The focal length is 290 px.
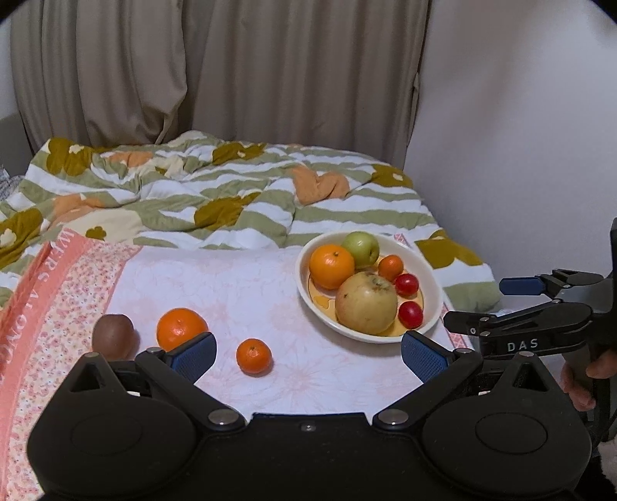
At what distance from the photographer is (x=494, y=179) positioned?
78.6 centimetres

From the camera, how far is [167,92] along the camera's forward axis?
3.226ft

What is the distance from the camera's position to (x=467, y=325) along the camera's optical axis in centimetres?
20.1

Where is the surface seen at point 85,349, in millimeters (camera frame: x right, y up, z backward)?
(-272, -99, -262)

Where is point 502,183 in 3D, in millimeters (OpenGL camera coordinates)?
(628, 276, -748)

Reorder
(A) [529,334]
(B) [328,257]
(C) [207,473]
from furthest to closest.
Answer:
(B) [328,257] > (A) [529,334] > (C) [207,473]

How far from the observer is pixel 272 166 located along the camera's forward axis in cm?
105.1

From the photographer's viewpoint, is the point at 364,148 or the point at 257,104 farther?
the point at 364,148

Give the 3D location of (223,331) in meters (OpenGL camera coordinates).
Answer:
(-0.099, -0.073, -0.318)

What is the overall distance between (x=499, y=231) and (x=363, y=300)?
764mm

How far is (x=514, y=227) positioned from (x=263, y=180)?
2.749 ft

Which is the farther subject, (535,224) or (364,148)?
(364,148)

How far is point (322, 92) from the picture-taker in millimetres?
1220

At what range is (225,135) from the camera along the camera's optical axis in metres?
1.32

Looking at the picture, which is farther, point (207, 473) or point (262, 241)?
point (262, 241)

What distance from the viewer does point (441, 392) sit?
0.232 feet

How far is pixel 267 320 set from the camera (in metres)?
0.34

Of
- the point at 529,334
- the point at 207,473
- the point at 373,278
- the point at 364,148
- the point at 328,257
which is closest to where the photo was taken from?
the point at 207,473

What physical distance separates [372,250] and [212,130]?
1256mm

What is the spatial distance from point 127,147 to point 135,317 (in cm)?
122.9

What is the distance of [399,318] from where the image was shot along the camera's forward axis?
351 millimetres

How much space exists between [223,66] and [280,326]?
1277mm

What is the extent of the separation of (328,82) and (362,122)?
29.7cm
